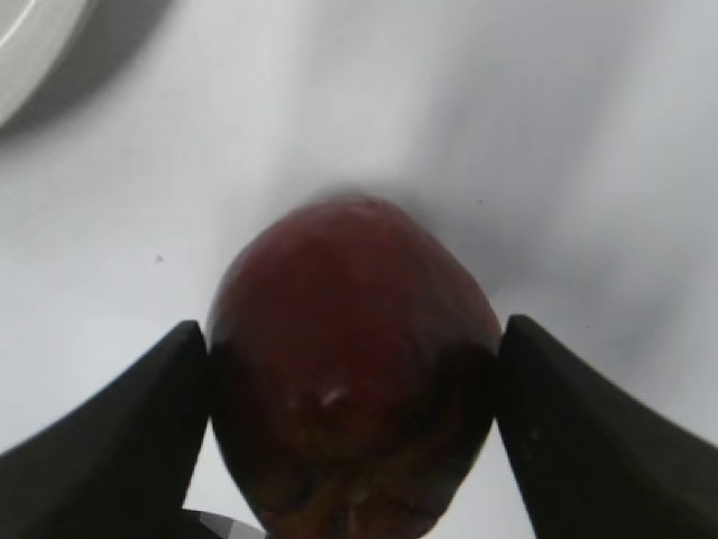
The surface at (146, 104) is how far from the camera? Use cm. Use a full sentence.
The surface at (146, 104) appears at a camera distance of 15.0 centimetres.
Which is the more faraway one, the apple @ (353, 359) or the surface at (661, 309)? Use a full sentence.
Of the apple @ (353, 359) and the surface at (661, 309), the more remote from the camera is the surface at (661, 309).
What is the distance between the camera and the surface at (370, 90)? Use cm. Use a full sentence.
The depth of the surface at (370, 90) is 14.6 centimetres.
How far into the scene is the surface at (203, 212), counting from the camera? Use cm. Use a full sentence.
The z-distance from the camera to the surface at (203, 212) is 16.7 centimetres.
What distance is the surface at (175, 204) from the camera at? Use cm. Use a full sentence.
The range from the camera to the surface at (175, 204) is 16.6 centimetres.
Report the depth value at the surface at (604, 246). Use cm. Use a full sentence.
The surface at (604, 246) appears at a camera distance of 16.9 centimetres.
